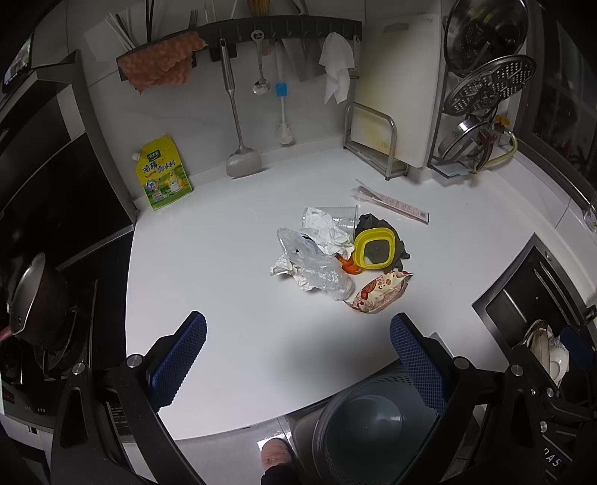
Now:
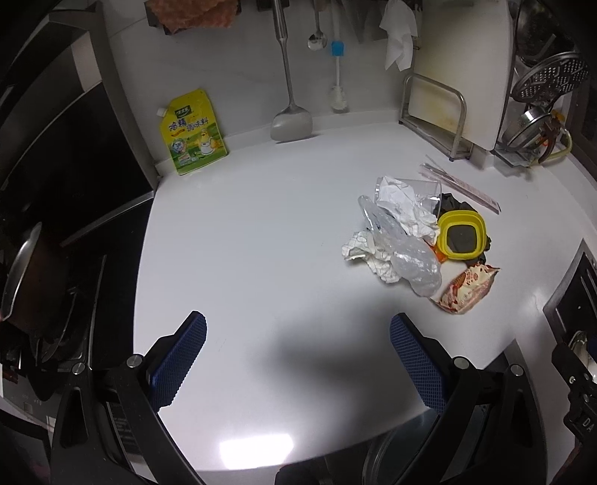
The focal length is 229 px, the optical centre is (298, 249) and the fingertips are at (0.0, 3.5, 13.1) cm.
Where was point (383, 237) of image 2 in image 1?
[297, 258]
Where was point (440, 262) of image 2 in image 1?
[354, 272]
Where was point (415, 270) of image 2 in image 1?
[320, 281]
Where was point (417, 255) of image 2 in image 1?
[320, 269]
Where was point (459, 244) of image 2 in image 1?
[374, 256]
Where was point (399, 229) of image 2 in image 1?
[315, 250]
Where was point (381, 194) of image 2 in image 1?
[306, 222]
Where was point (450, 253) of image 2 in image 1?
[365, 265]
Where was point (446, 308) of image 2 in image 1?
[357, 309]
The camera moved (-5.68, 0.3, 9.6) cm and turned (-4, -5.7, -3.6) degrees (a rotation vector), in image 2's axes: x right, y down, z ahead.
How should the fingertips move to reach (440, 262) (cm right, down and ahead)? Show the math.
Same point in image 1: (354, 272)
Lens distortion: too large to triangulate
Estimated depth ≈ 25.9 cm
Right of the camera ≈ 18.7 cm
Down from the camera ≈ 1.6 cm
From the fingertips = (right, down, depth) - fingertips = (18.7, 1.6, 25.9) - (0.0, 3.5, 13.1) = (18.7, -1.9, 12.8) cm
Between the fingers? no
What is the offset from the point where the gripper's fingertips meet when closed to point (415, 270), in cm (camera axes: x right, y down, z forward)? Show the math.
Same point in image 1: (320, 281)
Lens distortion: too large to triangulate
Estimated depth ≈ 19.9 cm
Right of the camera ≈ 11.2 cm
Down from the camera ≈ 2.0 cm
From the fingertips = (right, down, depth) - fingertips = (11.2, 2.0, 19.9) - (0.0, 3.5, 13.1) = (11.2, -1.5, 6.8) cm
Between the fingers? no
